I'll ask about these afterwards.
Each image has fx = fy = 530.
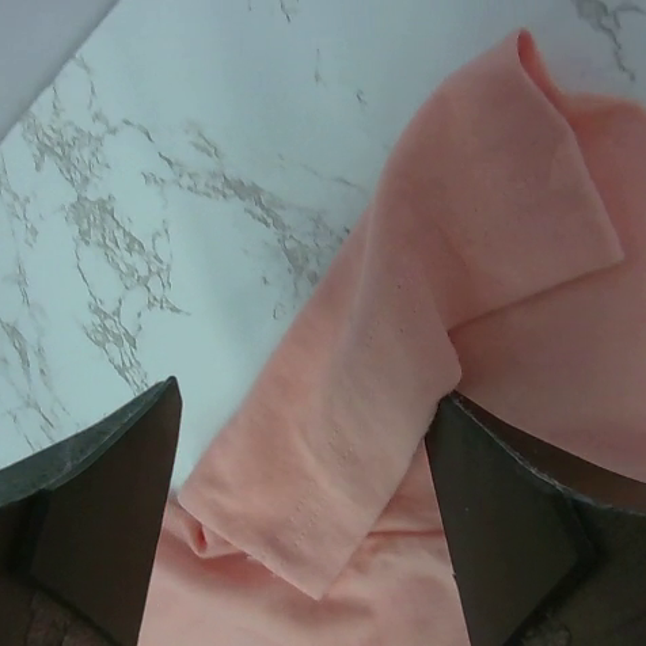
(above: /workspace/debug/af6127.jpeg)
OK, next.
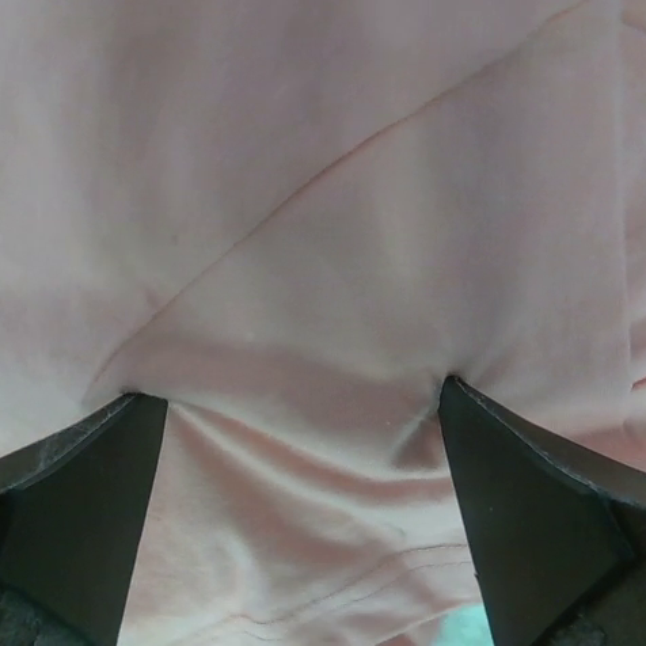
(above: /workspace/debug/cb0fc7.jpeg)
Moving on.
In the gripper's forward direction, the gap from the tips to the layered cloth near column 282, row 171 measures 2.0 centimeters.
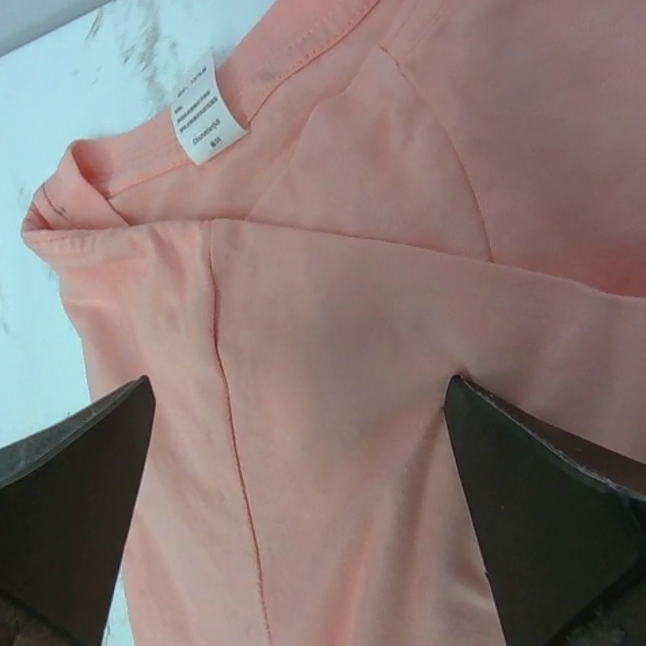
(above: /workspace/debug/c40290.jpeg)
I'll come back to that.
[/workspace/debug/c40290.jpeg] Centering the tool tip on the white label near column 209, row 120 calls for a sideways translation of 3.1 centimeters to the left.
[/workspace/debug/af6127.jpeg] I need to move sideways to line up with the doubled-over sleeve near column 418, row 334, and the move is 3.2 centimeters to the right.
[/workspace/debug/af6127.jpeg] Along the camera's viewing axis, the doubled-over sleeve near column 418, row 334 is 14.4 centimeters out.
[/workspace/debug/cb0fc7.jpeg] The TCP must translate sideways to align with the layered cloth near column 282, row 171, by 0.3 centimeters to the left.
